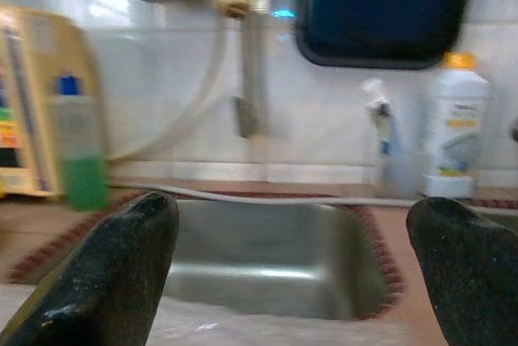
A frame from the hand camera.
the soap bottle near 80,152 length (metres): 0.197
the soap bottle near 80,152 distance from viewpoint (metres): 0.517
